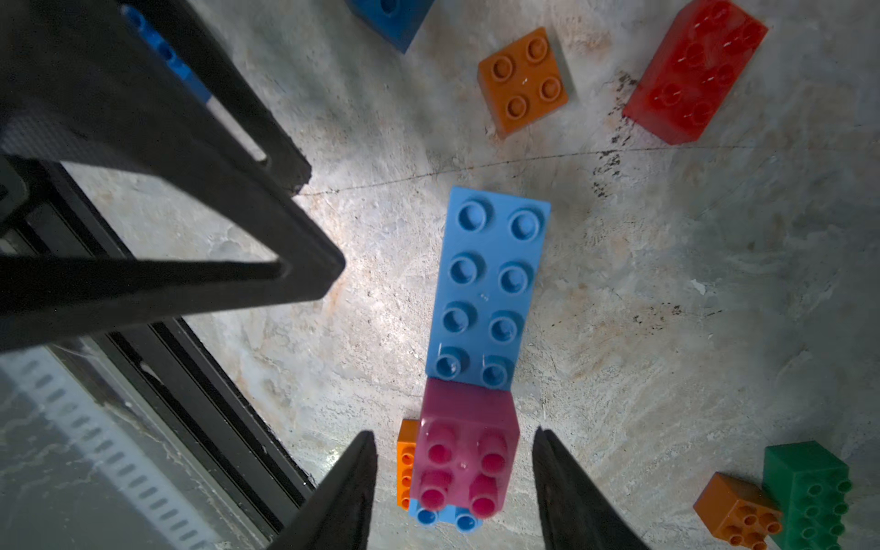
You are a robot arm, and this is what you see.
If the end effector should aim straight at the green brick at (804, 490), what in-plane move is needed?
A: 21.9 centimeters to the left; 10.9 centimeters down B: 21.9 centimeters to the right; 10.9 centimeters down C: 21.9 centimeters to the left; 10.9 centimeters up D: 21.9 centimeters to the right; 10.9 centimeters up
B
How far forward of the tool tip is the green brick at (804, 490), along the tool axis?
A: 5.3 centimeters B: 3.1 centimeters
A
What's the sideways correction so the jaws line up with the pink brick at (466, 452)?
0.6 centimeters to the right.
